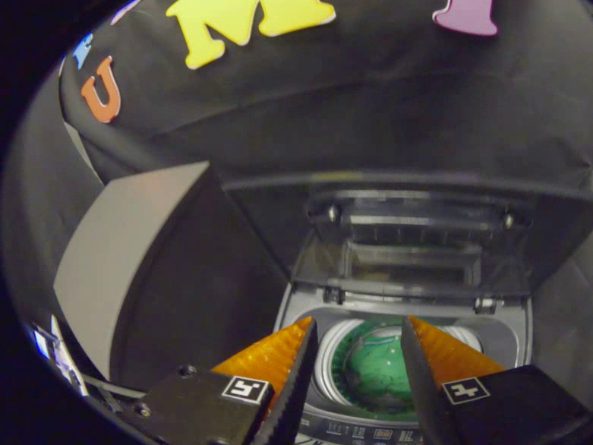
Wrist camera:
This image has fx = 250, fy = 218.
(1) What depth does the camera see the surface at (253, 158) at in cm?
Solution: 63.8
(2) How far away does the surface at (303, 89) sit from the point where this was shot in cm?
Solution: 43.2
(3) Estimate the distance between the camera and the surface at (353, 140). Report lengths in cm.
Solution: 52.6
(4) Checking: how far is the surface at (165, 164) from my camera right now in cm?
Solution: 72.0
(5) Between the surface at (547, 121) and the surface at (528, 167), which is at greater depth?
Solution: surface at (528, 167)
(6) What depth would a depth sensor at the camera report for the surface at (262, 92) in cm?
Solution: 45.4
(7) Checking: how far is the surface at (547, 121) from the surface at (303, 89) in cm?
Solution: 52.3
